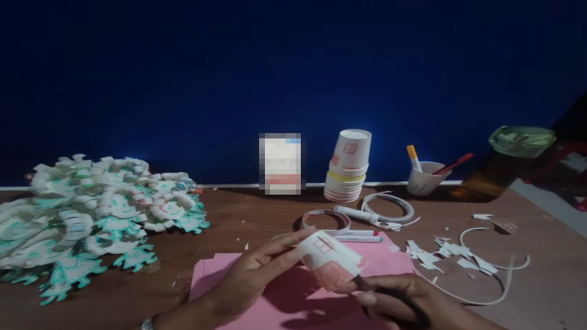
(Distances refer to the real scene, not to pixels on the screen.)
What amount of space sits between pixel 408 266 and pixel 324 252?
6.57 inches

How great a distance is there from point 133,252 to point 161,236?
0.168 feet

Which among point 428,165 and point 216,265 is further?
point 428,165

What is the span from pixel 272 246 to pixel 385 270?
0.18 meters

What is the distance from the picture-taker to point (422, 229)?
1.275 feet

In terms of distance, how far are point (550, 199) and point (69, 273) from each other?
7.562ft

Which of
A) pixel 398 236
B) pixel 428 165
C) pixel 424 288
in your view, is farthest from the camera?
pixel 428 165

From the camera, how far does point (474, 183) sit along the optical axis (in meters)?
0.48

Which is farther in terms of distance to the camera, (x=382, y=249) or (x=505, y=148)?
(x=505, y=148)

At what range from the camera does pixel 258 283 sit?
21.7cm

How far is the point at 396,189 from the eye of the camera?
0.51m

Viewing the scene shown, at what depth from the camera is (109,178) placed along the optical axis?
1.252 ft

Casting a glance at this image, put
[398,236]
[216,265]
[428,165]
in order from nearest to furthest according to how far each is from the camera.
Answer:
[216,265] → [398,236] → [428,165]

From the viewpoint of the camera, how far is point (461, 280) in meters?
0.29

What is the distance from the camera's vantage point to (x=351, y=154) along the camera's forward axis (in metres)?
0.40

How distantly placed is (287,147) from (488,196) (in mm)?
432

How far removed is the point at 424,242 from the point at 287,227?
8.95 inches

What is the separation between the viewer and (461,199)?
47.1 centimetres

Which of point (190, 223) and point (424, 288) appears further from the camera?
point (190, 223)

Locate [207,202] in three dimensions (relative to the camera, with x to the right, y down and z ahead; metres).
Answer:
(-0.175, 0.100, 0.464)

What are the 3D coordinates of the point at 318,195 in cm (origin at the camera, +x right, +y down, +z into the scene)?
(5.3, 8.6, 48.7)

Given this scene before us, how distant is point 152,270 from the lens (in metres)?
0.31

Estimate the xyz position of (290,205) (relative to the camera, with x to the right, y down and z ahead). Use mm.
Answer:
(-6, 106, 455)
